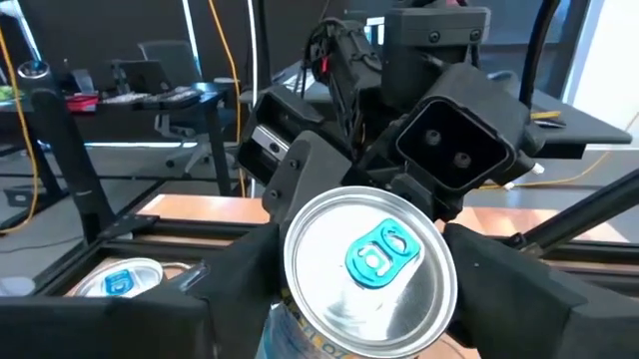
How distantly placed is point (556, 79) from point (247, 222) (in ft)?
10.364

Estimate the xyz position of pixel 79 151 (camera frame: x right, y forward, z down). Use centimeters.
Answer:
(-117.1, 154.4, -15.4)

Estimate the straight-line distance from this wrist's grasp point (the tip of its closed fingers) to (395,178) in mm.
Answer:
67

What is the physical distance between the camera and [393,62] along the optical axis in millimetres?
208

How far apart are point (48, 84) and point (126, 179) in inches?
47.28

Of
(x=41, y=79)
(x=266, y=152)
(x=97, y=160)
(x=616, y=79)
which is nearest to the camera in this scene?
(x=266, y=152)

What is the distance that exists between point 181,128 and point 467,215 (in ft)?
7.850

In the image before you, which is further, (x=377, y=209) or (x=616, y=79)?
(x=616, y=79)

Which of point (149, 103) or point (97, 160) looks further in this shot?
point (97, 160)

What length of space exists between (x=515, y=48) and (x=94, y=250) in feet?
9.778

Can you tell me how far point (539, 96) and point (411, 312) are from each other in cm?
98.6

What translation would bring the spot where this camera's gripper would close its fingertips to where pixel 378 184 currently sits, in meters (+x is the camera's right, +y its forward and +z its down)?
(0.019, 0.060, -0.018)

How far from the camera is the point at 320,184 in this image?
142 mm

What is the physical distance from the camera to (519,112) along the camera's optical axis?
0.488 ft

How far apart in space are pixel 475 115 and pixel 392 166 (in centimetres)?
4.7

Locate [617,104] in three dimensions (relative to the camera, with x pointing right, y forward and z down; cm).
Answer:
(228.4, 247.8, -61.1)

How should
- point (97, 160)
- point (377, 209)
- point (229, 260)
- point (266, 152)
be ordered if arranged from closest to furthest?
point (229, 260), point (377, 209), point (266, 152), point (97, 160)

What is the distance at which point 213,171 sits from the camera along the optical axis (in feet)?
8.337

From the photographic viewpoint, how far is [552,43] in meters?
2.569

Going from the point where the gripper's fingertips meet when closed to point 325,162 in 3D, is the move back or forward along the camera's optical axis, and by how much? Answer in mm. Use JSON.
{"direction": "forward", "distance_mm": 38}

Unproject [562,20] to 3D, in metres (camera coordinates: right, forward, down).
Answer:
(1.871, 2.491, -1.267)

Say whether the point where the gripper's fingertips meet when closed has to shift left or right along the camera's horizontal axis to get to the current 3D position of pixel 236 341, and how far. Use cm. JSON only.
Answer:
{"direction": "left", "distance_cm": 2.9}

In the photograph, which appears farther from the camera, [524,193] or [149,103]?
[524,193]

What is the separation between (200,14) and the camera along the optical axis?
2.496 metres

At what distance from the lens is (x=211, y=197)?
563 millimetres

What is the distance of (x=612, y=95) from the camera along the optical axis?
248.1cm

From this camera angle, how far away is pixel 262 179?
18.8 cm
